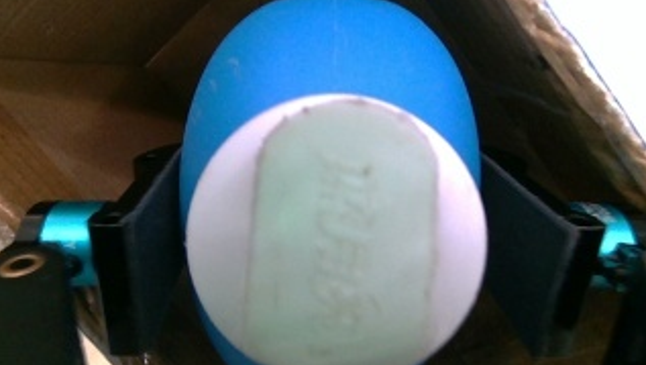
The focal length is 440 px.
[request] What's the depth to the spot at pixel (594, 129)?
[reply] Roughly 3.2in from the viewpoint.
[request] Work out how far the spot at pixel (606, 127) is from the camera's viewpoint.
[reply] That's 3.1in.
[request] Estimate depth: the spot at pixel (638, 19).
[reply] It's roughly 9.1in from the lens.
